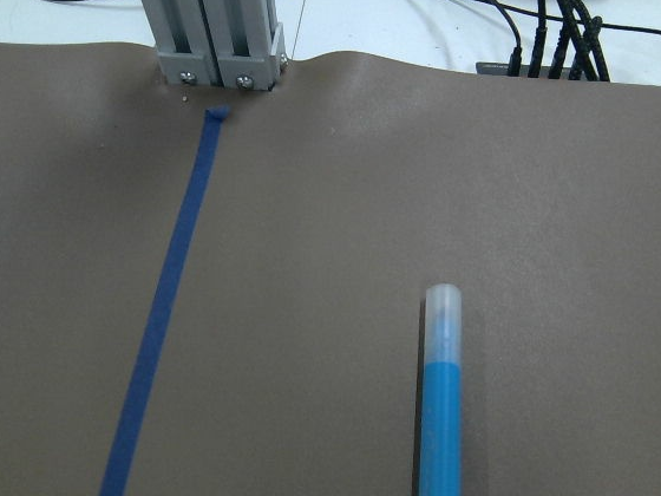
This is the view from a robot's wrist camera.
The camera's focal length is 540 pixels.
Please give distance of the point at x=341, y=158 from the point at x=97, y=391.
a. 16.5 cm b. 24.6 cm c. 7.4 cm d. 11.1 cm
a. 16.5 cm

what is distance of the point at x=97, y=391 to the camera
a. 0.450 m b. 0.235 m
b. 0.235 m

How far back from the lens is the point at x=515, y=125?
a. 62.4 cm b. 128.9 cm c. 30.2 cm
c. 30.2 cm

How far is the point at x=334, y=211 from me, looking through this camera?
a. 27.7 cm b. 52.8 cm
a. 27.7 cm

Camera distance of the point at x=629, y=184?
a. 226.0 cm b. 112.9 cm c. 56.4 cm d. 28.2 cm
d. 28.2 cm

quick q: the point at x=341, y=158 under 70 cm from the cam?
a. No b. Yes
b. Yes

